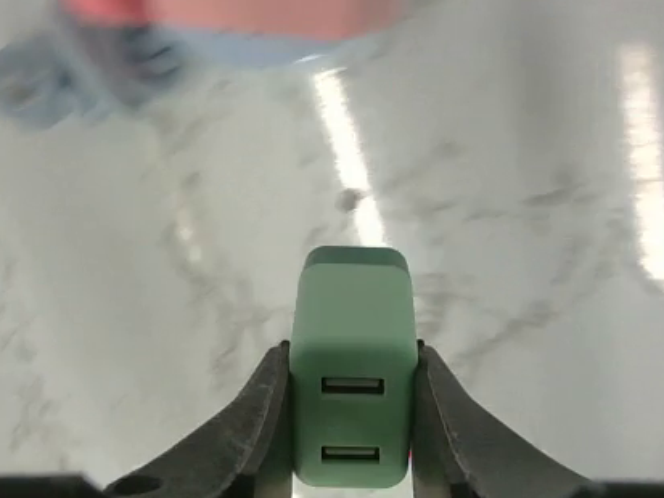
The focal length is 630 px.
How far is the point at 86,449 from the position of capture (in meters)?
0.416

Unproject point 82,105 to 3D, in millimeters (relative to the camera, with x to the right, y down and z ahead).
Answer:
(-118, -68, 306)

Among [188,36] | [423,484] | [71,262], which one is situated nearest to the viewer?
[423,484]

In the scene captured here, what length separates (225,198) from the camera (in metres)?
0.305

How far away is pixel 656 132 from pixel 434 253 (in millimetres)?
101

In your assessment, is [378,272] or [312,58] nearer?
[378,272]

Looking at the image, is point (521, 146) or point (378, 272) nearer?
point (378, 272)

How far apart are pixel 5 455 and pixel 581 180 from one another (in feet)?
1.394

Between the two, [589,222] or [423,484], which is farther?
[589,222]

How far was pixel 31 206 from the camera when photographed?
34.9cm

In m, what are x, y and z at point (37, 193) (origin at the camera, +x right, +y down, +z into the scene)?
(-0.156, -0.029, 0.343)

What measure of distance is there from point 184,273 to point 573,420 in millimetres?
207

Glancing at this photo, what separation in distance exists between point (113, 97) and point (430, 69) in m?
0.126

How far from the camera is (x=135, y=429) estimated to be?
0.393 metres

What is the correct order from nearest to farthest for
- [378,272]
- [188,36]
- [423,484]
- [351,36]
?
[423,484]
[378,272]
[351,36]
[188,36]

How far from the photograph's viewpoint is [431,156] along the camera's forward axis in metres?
0.264

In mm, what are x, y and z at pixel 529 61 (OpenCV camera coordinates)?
(75, -71, 237)

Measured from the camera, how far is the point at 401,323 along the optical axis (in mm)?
131

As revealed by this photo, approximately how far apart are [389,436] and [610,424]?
200 millimetres

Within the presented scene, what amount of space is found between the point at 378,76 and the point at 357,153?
0.034 m

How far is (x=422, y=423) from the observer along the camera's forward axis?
105mm

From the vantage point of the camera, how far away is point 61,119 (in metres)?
0.316

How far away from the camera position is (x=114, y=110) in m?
0.306
